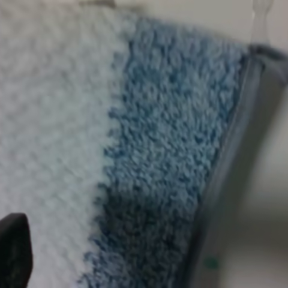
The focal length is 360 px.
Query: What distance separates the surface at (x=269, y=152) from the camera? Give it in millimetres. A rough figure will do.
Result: 167mm.
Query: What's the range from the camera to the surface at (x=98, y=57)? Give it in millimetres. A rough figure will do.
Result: 130mm.
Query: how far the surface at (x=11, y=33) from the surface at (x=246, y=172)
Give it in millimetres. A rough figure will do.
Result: 114mm.
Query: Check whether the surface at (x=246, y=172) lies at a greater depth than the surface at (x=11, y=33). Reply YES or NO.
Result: YES.
